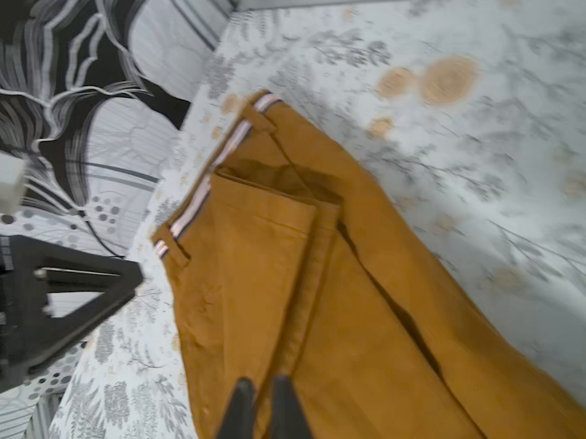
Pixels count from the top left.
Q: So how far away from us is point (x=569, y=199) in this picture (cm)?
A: 19.4 cm
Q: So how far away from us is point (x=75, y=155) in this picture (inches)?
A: 17.0 in
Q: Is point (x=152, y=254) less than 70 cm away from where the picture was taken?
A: yes
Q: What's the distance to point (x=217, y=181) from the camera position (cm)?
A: 28.1 cm
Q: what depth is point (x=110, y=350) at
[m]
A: 0.424 m
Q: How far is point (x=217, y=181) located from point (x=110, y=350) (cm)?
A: 33.0 cm
